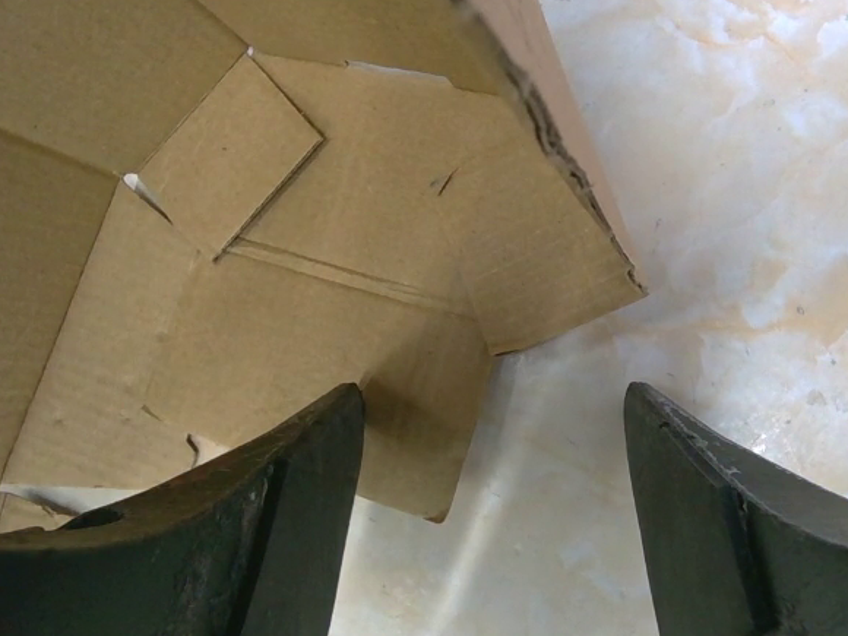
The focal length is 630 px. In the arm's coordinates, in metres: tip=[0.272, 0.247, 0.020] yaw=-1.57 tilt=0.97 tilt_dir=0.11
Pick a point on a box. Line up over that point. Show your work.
Box: at (249, 195)
Spot straight below the gripper: (499, 395)
Error right in the picture ≈ -0.065 m
Error up in the picture ≈ 0.051 m
Picture right, in the arm's axes = (cos(yaw), sin(yaw)) = (cos(-1.57), sin(-1.57)) = (0.001, -1.000)
Picture up, in the arm's axes = (-sin(yaw), cos(yaw)) = (1.000, 0.001)
Move = error right * picture right + error up * picture up = -0.065 * (0.001, -1.000) + 0.051 * (1.000, 0.001) = (0.051, 0.065) m
Goal = tip + move = (0.272, 0.247) + (0.051, 0.065) = (0.323, 0.312) m
Distance to move = sqrt(0.051^2 + 0.065^2) = 0.083 m
Lined up before moving (within 0.02 m)? 0.083 >= 0.02, so no
